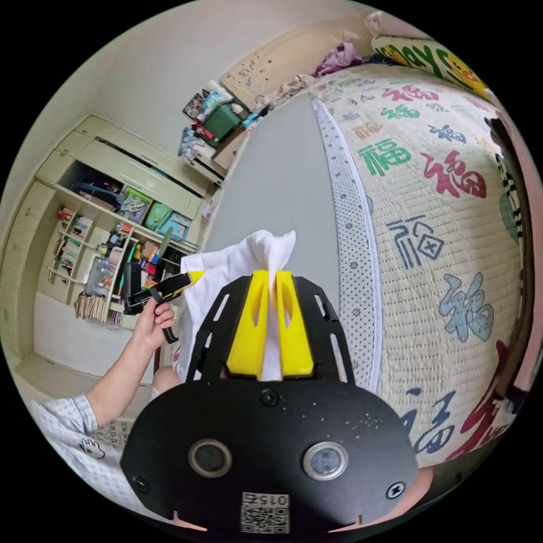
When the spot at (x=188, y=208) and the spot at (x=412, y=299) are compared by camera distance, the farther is the spot at (x=188, y=208).
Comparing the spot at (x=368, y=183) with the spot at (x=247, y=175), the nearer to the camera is the spot at (x=368, y=183).
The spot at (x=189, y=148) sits 63 inches from the camera.
